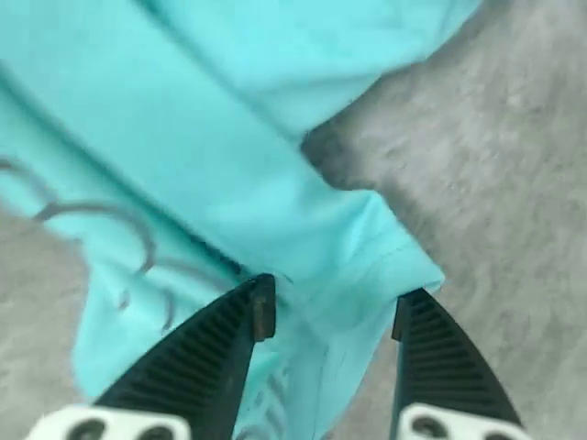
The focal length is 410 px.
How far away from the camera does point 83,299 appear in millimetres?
154

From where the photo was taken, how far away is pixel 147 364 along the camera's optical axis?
0.09m

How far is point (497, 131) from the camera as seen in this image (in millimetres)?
128

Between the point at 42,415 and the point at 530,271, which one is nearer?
the point at 530,271

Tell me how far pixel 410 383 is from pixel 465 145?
0.257 feet

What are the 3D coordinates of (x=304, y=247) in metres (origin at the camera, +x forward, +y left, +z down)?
(0.127, 0.000, 0.008)

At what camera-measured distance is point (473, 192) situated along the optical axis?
137 millimetres

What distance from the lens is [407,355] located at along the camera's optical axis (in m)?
0.09

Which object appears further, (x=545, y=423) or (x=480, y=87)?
(x=545, y=423)

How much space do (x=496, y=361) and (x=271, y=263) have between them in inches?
4.11

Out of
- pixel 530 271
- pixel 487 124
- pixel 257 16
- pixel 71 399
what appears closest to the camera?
pixel 257 16

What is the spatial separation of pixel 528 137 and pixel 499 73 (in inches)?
0.89

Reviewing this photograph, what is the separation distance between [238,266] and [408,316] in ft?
0.18

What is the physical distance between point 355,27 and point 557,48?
0.06 m

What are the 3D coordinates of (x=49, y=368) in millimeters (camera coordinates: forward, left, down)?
(169, 103, 61)

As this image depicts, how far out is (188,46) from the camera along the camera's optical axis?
0.342 ft

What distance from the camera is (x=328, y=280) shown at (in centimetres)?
13.3

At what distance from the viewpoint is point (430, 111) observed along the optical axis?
126 millimetres

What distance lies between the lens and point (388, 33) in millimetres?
106

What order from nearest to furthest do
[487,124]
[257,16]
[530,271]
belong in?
[257,16] < [487,124] < [530,271]

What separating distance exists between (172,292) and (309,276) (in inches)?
1.69

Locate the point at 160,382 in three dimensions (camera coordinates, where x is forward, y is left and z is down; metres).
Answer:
(0.086, 0.029, 0.033)

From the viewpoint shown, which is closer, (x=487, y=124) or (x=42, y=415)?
(x=487, y=124)
